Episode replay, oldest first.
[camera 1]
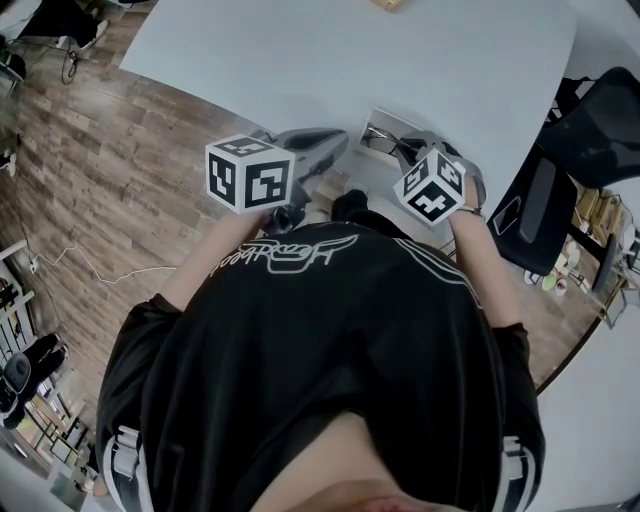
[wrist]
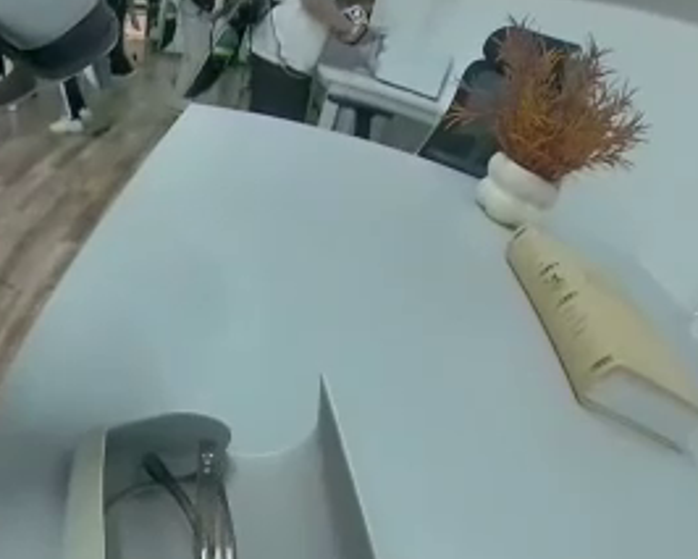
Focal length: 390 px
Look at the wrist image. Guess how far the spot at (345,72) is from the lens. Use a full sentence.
Looking through the camera, the spot at (345,72) is about 190.5 centimeters away.

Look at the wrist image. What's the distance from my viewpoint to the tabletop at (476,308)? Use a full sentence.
The picture puts the tabletop at (476,308) at a depth of 34.2 centimeters.

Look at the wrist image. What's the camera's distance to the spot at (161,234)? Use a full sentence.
The camera sees the spot at (161,234) at a depth of 27.0 centimeters.

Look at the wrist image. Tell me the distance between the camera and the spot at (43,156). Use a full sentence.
Seen from the camera, the spot at (43,156) lies at a depth of 204.9 centimeters.

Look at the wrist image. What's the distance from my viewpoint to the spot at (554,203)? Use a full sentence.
The z-distance from the camera to the spot at (554,203) is 57.8 centimeters.

